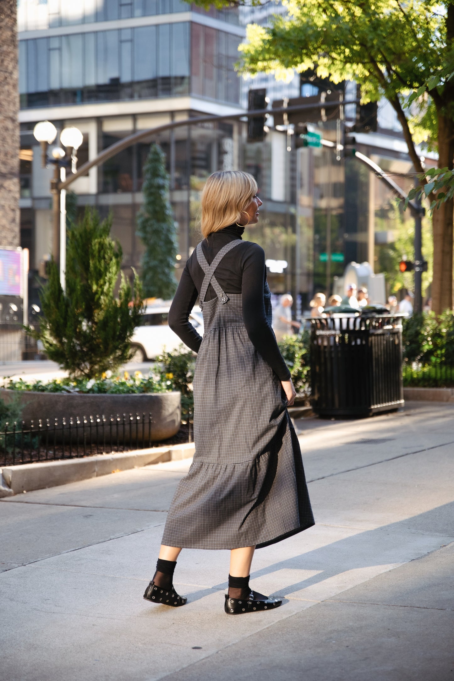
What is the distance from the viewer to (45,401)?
27.1 feet

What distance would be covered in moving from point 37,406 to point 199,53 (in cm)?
3558

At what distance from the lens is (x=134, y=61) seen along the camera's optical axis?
4153 centimetres

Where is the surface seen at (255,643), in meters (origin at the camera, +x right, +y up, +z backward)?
(0.12, -1.24, -3.53)

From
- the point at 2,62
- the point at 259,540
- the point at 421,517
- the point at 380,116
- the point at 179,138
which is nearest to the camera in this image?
the point at 259,540

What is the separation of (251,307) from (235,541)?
1042 millimetres

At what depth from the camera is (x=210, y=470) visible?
390 centimetres

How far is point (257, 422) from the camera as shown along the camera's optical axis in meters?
3.85

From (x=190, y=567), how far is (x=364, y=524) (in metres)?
1.42

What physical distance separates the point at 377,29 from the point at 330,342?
5.66m

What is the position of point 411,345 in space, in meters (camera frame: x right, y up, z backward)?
(3.02, -0.08, -14.09)

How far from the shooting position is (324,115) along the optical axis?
17.2 metres

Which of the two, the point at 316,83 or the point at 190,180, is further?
the point at 190,180

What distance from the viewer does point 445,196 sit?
4336 millimetres

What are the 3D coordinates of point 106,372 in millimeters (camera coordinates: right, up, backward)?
(-1358, -361, -9672)

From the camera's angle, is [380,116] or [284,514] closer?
[284,514]

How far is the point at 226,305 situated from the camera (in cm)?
396

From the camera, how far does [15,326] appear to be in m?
25.4

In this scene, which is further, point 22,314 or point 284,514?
point 22,314

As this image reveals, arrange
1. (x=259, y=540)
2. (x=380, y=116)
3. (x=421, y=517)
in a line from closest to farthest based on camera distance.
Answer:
(x=259, y=540) → (x=421, y=517) → (x=380, y=116)

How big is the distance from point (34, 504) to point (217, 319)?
3196 mm

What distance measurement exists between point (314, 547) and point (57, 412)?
3.85 meters

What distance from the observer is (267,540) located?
3.81 m
